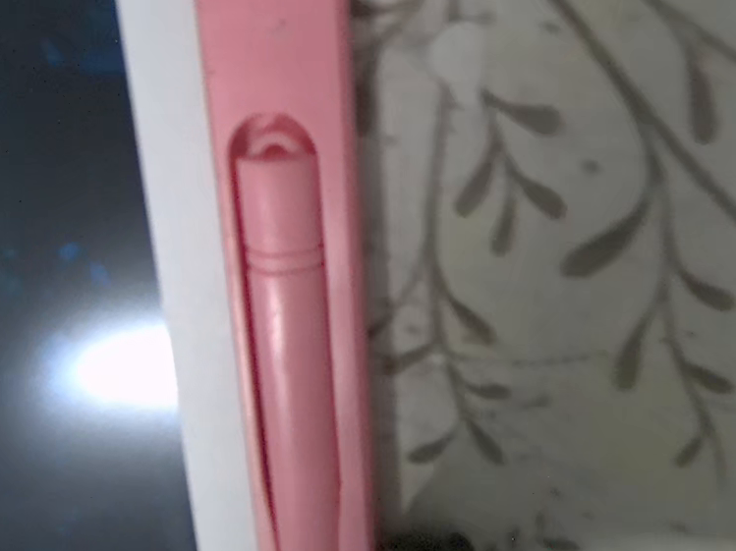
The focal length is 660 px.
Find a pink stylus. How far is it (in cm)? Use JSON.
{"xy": [294, 355], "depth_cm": 8.1}
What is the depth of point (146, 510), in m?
0.090
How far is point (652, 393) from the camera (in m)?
0.084
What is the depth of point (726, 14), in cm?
7.1
